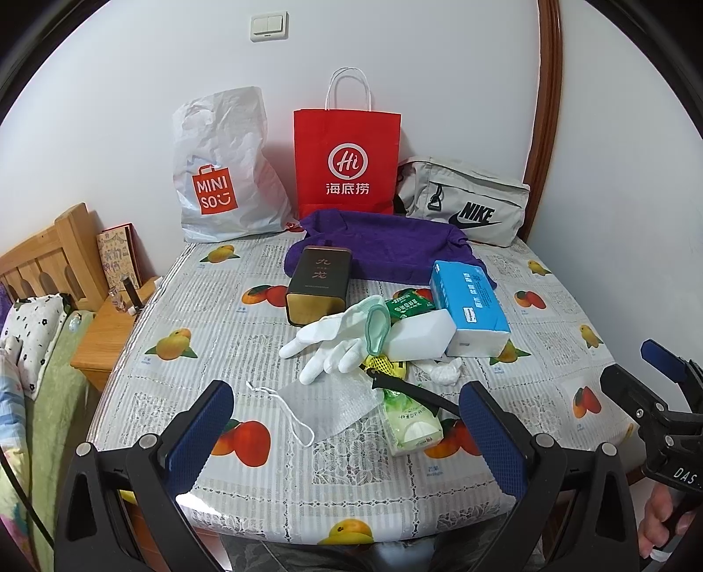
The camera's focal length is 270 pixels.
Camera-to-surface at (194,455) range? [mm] roughly 69 millimetres
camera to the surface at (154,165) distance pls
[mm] roughly 533 millimetres
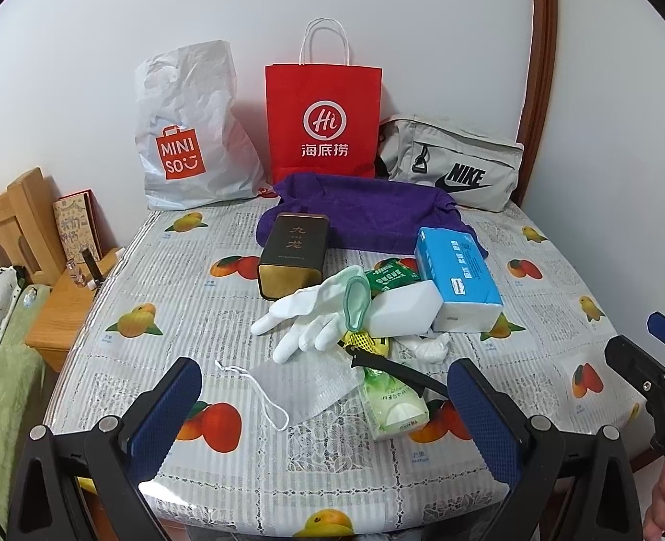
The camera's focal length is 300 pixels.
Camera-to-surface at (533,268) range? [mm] roughly 462 millimetres
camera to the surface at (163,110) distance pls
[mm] roughly 387 millimetres
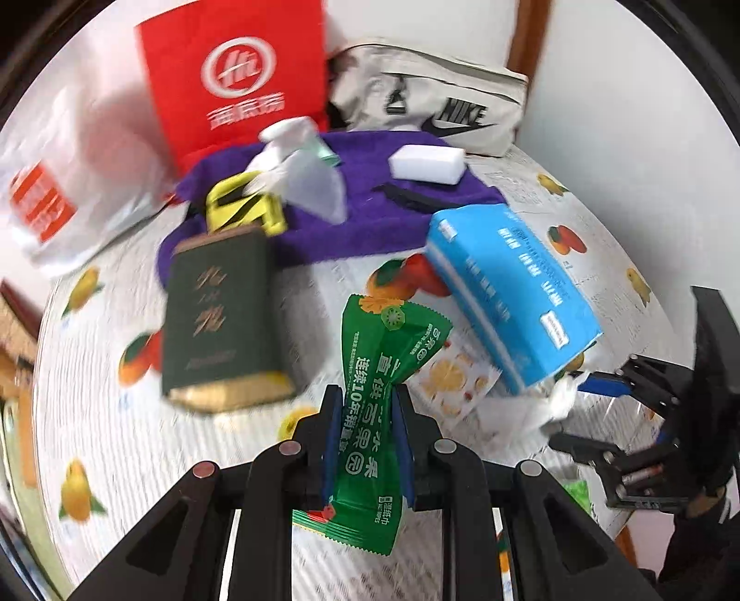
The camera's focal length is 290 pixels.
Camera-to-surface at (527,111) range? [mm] roughly 475 millimetres
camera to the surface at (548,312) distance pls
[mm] roughly 171 millimetres
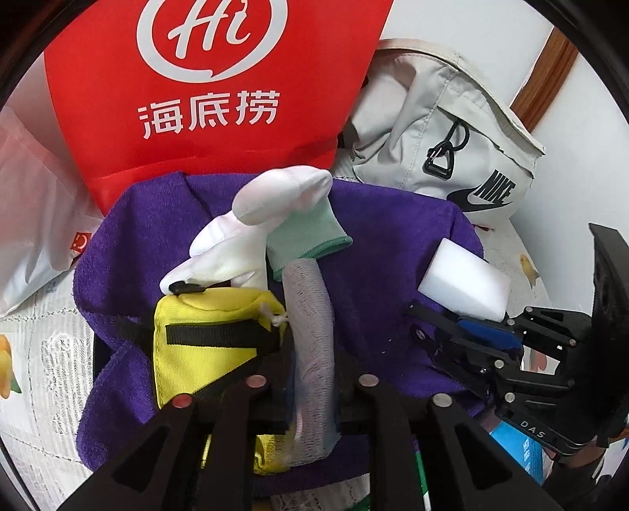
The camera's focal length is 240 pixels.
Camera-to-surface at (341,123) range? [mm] roughly 169 millimetres
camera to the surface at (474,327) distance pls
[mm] roughly 156 millimetres
